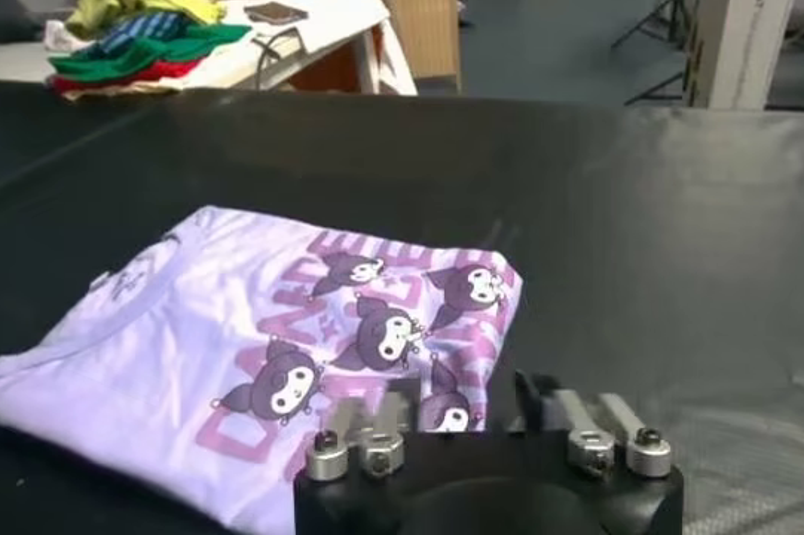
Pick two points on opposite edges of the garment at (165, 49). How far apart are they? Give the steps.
Actual size: about 31.0 cm
Edges: (60, 74), (245, 31)
Size in the image = sqrt((245 - 60)^2 + (74 - 31)^2) = 190 px
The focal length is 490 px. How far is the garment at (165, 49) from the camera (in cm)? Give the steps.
Distance = focal length * actual size / size in the image = 490 * 31.0 / 190 = 79.9 cm
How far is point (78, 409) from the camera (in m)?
0.248
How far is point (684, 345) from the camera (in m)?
0.274
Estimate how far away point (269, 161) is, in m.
0.515
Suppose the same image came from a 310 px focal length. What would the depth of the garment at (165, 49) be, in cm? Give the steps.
Distance = focal length * actual size / size in the image = 310 * 31.0 / 190 = 50.6 cm
